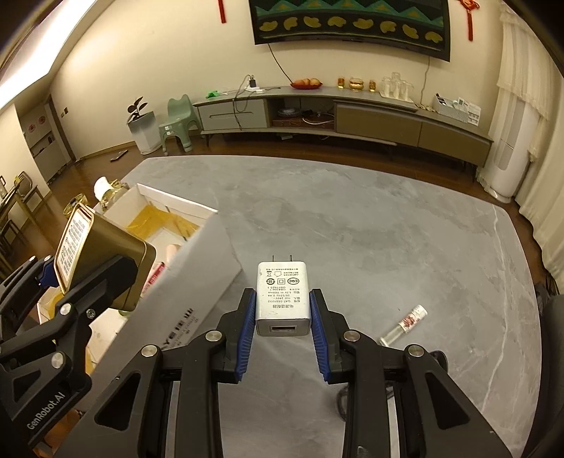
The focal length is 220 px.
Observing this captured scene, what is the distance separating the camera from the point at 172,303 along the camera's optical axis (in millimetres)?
205

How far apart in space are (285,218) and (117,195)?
0.488m

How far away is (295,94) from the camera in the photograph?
1.196m

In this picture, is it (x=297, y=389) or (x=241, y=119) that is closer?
(x=297, y=389)

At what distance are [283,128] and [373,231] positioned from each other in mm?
1351

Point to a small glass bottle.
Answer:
(403,325)

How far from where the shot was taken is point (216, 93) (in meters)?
1.502

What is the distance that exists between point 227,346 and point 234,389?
203 millimetres

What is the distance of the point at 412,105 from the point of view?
102.5cm

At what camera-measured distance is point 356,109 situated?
111.9 cm

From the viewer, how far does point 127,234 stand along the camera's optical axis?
96mm

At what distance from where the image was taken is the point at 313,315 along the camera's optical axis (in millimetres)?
100

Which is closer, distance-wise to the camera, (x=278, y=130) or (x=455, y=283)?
(x=455, y=283)

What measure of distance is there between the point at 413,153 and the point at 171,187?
1660mm

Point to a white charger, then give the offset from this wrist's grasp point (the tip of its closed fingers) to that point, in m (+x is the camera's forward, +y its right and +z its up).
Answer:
[282,296], offset (-0.015, -0.001, 0.005)

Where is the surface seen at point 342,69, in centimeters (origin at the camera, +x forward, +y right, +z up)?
(120.5, 45.5, 125.9)

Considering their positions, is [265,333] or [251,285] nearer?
[265,333]

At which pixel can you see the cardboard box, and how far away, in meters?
(189,252), 0.216 meters

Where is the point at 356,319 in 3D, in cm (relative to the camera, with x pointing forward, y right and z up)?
(26.0, 9.9, -10.7)

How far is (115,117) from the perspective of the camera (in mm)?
2042
